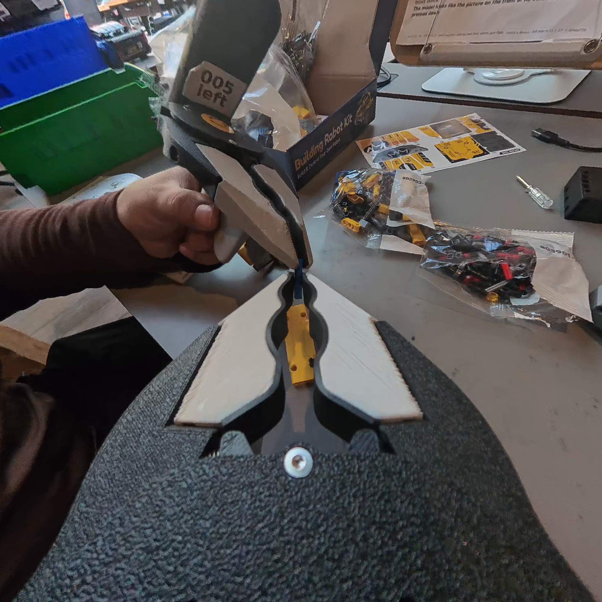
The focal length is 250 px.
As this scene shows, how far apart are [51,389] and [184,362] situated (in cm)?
40.5

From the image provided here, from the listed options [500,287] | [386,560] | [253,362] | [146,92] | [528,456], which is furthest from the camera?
[146,92]

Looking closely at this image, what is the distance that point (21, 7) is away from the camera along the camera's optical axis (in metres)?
0.65

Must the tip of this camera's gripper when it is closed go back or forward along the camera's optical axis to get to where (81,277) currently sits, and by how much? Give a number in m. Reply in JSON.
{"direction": "forward", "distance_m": 0.124}

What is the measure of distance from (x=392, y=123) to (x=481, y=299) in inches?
14.50

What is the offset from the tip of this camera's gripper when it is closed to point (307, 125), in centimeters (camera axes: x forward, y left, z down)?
(22.6, -1.0, -24.9)

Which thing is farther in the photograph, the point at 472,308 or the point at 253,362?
the point at 472,308

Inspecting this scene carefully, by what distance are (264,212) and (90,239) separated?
0.21 meters

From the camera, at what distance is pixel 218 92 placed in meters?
0.19

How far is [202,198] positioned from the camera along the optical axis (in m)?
0.17

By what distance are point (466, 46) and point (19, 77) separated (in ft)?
2.90

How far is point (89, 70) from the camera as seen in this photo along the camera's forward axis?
65.9 centimetres

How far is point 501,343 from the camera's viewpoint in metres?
0.20

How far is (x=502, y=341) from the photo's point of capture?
0.650ft

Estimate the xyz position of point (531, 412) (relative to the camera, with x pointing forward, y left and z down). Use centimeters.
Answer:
(16.9, -15.4, 7.5)

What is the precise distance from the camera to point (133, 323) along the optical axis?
16.35 inches

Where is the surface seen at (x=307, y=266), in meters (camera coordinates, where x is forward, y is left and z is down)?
(0.148, -0.004, -0.020)

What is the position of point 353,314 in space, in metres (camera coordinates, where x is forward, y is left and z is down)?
(0.102, -0.021, 0.005)

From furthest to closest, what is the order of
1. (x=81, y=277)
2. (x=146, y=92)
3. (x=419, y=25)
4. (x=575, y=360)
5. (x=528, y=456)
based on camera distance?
(x=146, y=92)
(x=419, y=25)
(x=81, y=277)
(x=575, y=360)
(x=528, y=456)

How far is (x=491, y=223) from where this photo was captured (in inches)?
10.56

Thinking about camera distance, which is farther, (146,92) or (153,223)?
(146,92)

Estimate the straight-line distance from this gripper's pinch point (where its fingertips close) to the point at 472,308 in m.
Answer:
0.16

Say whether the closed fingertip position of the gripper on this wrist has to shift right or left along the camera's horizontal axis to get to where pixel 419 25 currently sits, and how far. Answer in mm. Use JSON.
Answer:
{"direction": "right", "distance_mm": 182}

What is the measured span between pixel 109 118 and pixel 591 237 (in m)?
0.70

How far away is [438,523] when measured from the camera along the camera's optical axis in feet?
0.14

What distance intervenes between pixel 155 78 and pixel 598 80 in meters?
0.69
